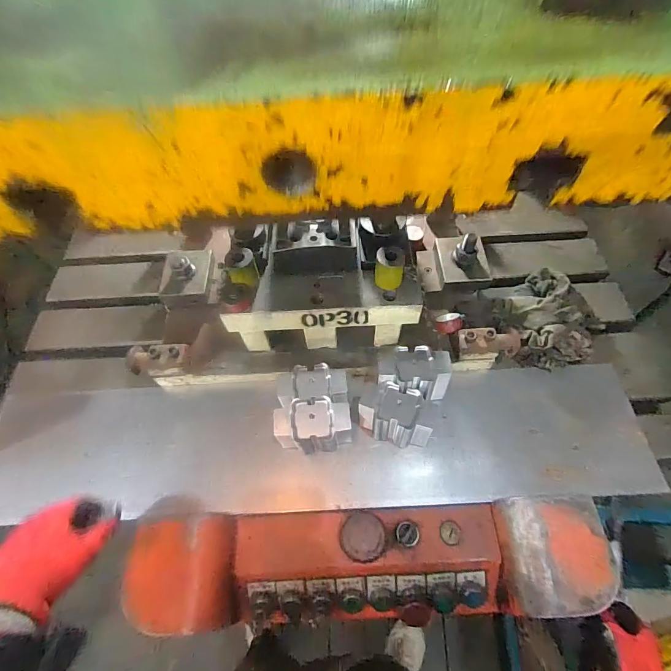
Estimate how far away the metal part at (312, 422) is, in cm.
55.6
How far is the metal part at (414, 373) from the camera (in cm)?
58.0
